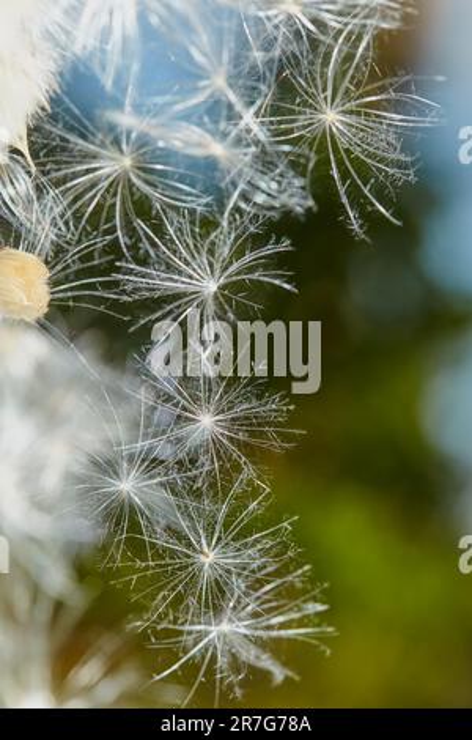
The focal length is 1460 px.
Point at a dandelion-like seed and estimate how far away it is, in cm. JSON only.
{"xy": [354, 123], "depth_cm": 11.4}
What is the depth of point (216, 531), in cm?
11.8
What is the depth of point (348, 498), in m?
0.143
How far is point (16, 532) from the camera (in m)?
0.121
